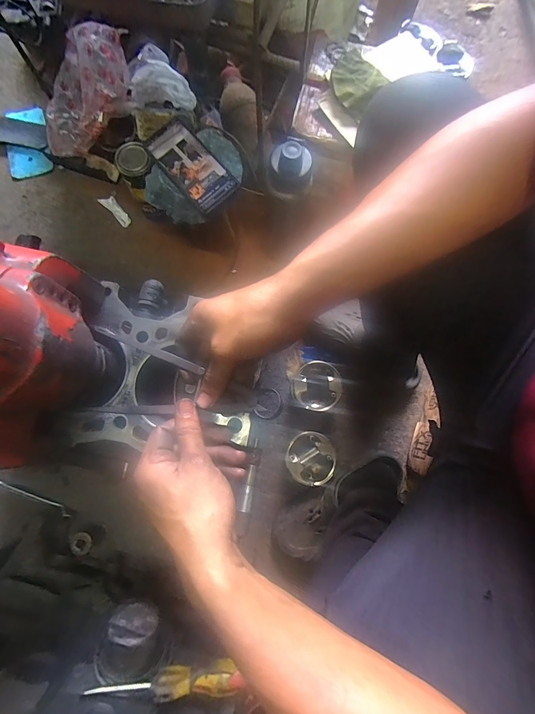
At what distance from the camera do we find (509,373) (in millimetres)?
357

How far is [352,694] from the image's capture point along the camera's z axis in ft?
0.635

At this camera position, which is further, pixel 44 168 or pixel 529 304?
pixel 44 168

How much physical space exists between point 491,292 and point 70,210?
845mm

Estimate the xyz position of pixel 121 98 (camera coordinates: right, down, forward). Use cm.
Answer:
(-30.1, -53.4, 66.3)

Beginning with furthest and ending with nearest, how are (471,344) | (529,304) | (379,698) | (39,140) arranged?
1. (39,140)
2. (471,344)
3. (529,304)
4. (379,698)

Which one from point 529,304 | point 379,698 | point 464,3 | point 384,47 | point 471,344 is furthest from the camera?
point 464,3

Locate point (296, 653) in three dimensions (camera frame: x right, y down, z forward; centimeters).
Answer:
(1.8, 18.7, 20.2)

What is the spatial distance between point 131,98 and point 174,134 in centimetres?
26.1

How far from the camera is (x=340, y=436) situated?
65.8 cm

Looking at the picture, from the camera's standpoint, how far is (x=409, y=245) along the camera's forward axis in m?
0.263

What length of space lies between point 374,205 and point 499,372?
245 mm

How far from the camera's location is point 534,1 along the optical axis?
2.693 ft

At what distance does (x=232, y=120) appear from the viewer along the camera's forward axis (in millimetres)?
658

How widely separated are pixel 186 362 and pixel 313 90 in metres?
0.615

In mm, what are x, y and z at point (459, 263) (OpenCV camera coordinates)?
(204, -99, 340)

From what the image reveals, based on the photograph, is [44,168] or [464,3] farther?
[464,3]

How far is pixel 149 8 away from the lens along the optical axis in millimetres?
382

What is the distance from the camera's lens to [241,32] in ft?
1.439

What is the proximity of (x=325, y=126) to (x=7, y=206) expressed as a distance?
2.377ft

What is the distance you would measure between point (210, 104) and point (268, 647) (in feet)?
3.097

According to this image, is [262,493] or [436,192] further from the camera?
[262,493]

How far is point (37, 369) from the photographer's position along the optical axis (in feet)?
0.711
